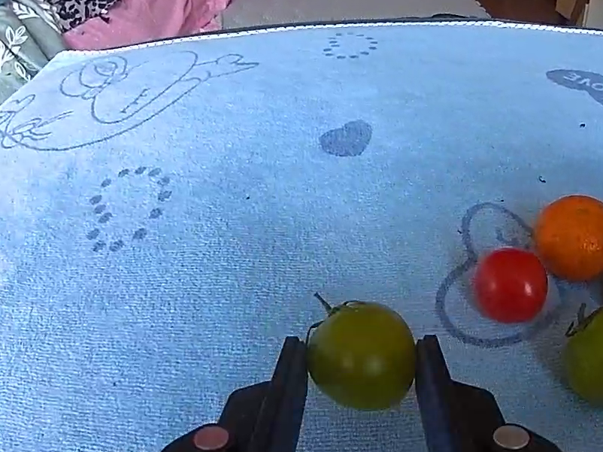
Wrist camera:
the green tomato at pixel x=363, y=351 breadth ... 3 cm
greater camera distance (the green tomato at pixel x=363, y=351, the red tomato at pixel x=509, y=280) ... the red tomato
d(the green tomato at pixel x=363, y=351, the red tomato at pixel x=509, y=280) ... 8 cm
